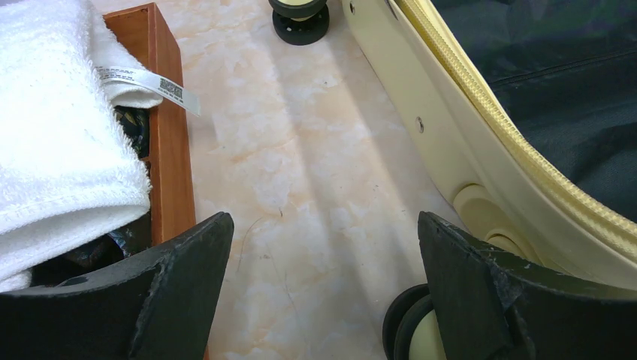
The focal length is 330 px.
Q: If the camera turned away from the wooden tray at 169,151 by mistake, from which edge of the view would the wooden tray at 169,151 leave, left or right? Format: JSON
A: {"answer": "left"}
Q: A person stands in front of the camera, facing it. Which of their hands, right or left, is nearer to the folded white towel at 52,135? Format: JSON
A: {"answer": "right"}
Q: Compared with panning right, does panning the camera left carry more or less chance of the wooden tray at 169,151 blocking the middle of the view? Format: JSON
A: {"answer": "more"}
Q: Is a leftward sweep from the image centre the one that risks meeting the folded white towel at 52,135? Format: JSON
A: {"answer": "yes"}
